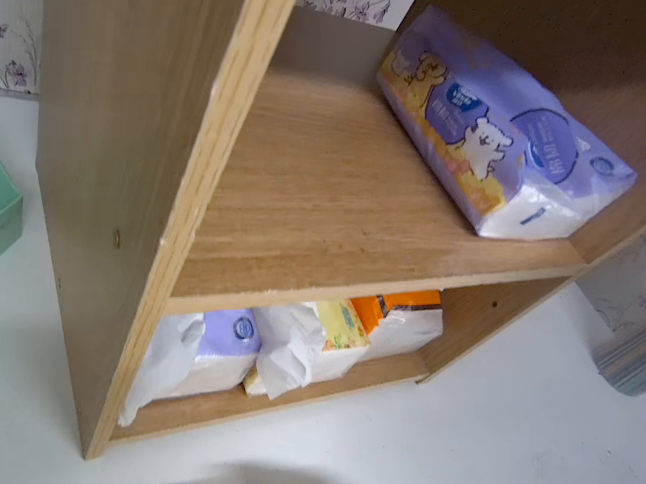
Query: Which of the spot at [250, 270] and the spot at [585, 370] is the camera farther from?
Result: Of the spot at [250, 270] and the spot at [585, 370], the one with the larger depth is the spot at [585, 370].
Query: Which of the spot at [128, 332] and the spot at [627, 459] is the camera farther from?
Result: Of the spot at [128, 332] and the spot at [627, 459], the one with the larger depth is the spot at [627, 459].
Query: Which of the spot at [301, 424] and the spot at [634, 404] is the camera farther from?
Result: Of the spot at [301, 424] and the spot at [634, 404], the one with the larger depth is the spot at [634, 404].
Query: How far does the camera sit from the spot at [618, 204], in inches?
Result: From the lens, the spot at [618, 204] is about 13.7 inches away.
Query: Straight-line distance, the spot at [585, 370] to the spot at [618, 204], in inches?
Result: The spot at [585, 370] and the spot at [618, 204] are 13.7 inches apart.
